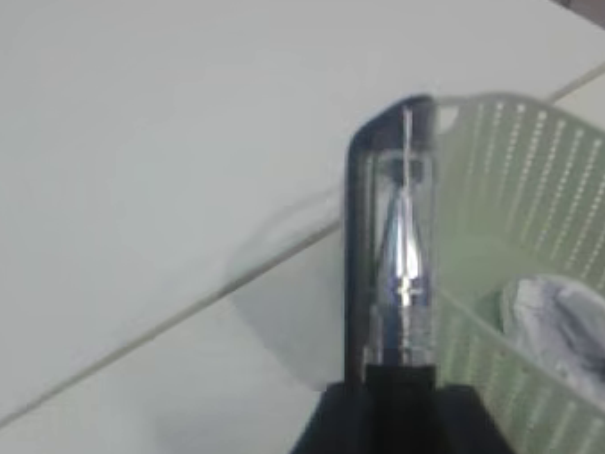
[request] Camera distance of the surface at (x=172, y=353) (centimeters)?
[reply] ~44.6 centimetres
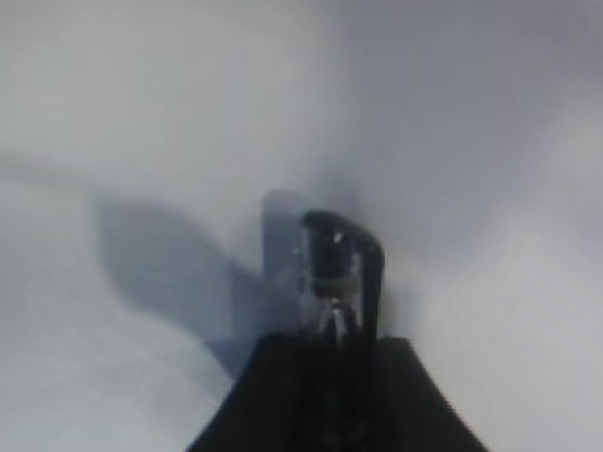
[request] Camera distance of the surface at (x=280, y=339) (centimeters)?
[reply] ~11.7 centimetres
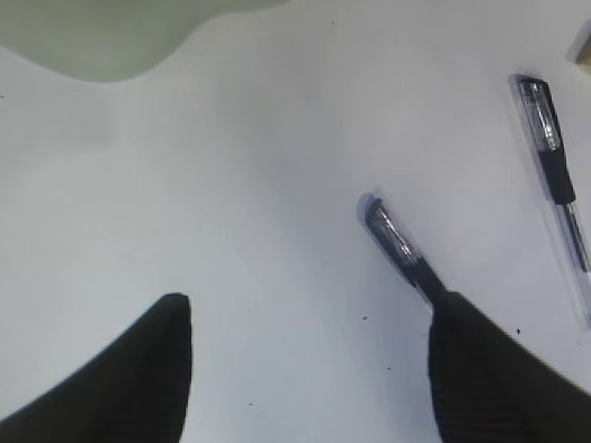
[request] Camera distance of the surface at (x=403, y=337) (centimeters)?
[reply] ~29.2 centimetres
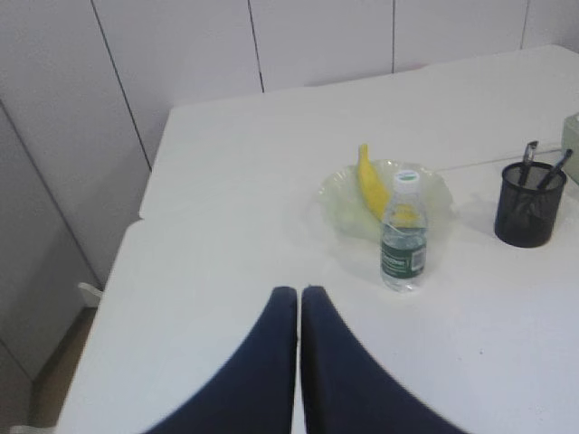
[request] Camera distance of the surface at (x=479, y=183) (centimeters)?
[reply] ~82.4 centimetres
